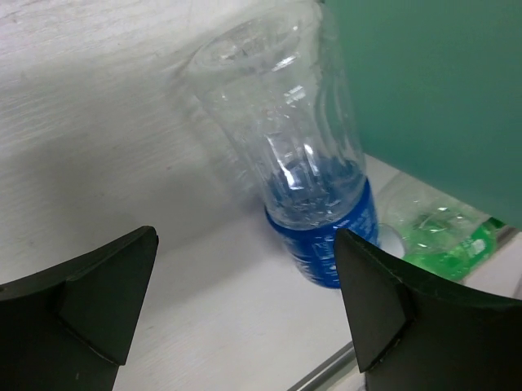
Question: I need to center on the mint-green bin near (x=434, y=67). Shift left or right?
Options: left | right
Answer: right

Question: From the tips of the fingers, how far is it to the blue label?
Options: 25 millimetres | 53 millimetres | 12 millimetres
Answer: 53 millimetres

Question: if the hand moves 81 millimetres straight ahead, does it still fall short of the mint-green bin
Options: No | Yes
Answer: No

